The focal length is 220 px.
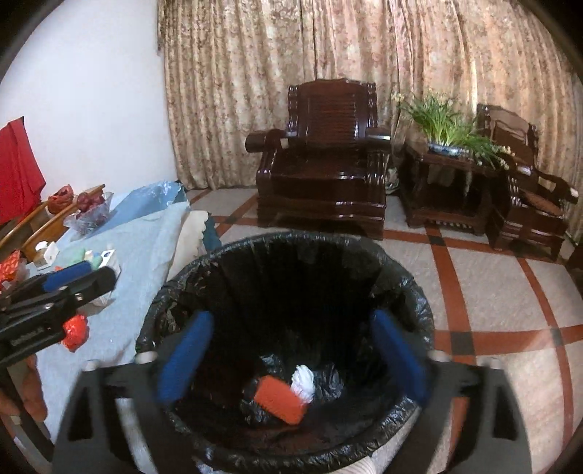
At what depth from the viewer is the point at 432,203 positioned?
131.1 centimetres

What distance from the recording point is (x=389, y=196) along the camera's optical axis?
69.08 inches

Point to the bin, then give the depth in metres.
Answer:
[411,292], 0.232 metres

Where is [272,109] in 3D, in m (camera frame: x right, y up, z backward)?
(-0.174, 1.282, -1.786)

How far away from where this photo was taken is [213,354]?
1.079ft

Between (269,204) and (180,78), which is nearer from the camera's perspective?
(269,204)

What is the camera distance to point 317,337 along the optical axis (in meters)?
0.407

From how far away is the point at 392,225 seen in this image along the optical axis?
4.486 ft

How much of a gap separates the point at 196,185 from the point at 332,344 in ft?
8.395

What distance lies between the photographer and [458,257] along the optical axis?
40.43 inches

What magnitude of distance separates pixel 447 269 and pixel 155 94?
3131mm

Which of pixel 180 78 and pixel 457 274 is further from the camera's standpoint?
pixel 180 78

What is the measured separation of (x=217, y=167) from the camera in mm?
2252

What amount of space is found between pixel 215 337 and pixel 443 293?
38.16 inches

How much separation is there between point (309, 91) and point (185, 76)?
148.5cm

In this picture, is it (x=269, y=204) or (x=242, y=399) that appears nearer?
(x=242, y=399)

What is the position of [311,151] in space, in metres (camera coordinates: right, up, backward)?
(0.154, 0.755, -1.626)

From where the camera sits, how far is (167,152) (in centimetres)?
219.6
